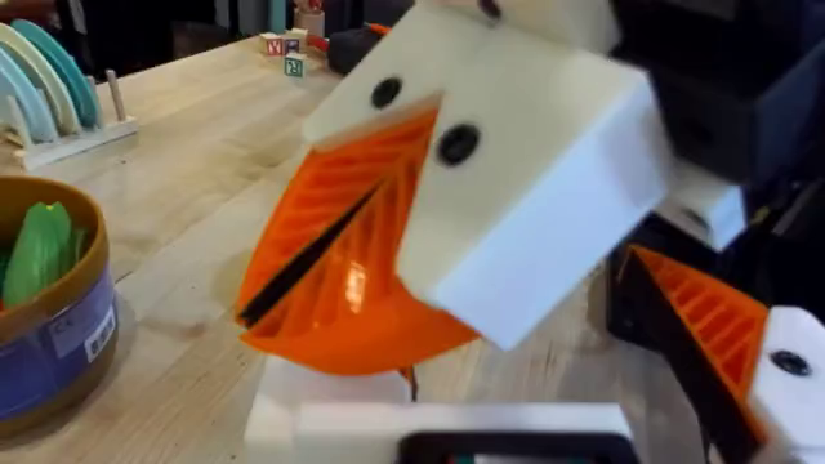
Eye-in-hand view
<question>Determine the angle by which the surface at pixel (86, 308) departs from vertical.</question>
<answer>3°.</answer>
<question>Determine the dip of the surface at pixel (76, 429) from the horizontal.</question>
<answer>0°.</answer>
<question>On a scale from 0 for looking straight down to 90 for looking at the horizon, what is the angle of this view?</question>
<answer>55°.</answer>
